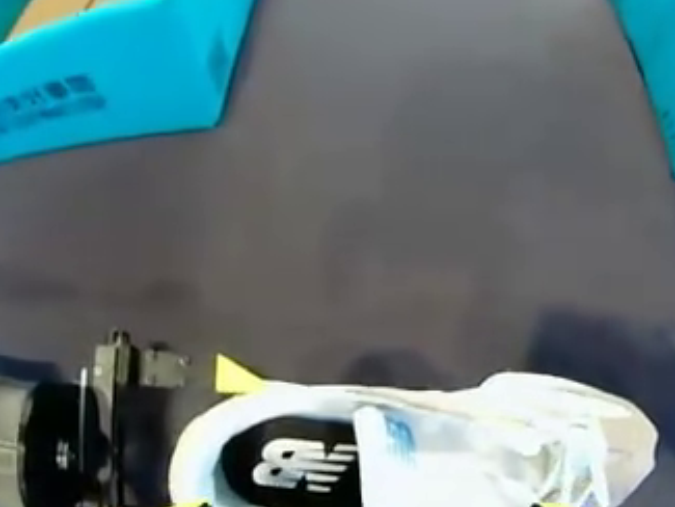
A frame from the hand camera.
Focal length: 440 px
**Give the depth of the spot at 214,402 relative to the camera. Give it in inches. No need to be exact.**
Roughly 11 in from the viewpoint.

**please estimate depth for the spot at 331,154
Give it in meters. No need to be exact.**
Roughly 0.33 m.

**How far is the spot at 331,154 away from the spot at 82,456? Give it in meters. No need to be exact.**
It's about 0.26 m.

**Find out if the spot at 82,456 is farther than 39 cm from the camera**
no

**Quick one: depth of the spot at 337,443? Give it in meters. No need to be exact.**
Around 0.22 m.

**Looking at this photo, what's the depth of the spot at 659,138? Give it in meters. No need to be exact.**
Roughly 0.34 m.

